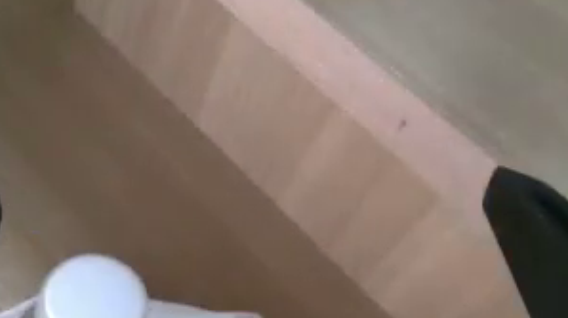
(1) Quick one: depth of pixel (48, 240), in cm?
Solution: Close to 41.9 cm.
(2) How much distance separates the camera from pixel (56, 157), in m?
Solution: Roughly 0.468 m.
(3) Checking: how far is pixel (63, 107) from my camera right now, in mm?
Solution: It's about 503 mm away.
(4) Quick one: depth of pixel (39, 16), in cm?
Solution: Approximately 56.5 cm.
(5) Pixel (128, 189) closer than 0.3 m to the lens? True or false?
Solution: False
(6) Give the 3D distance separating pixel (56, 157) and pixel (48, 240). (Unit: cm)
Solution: Estimated: 7.8 cm.
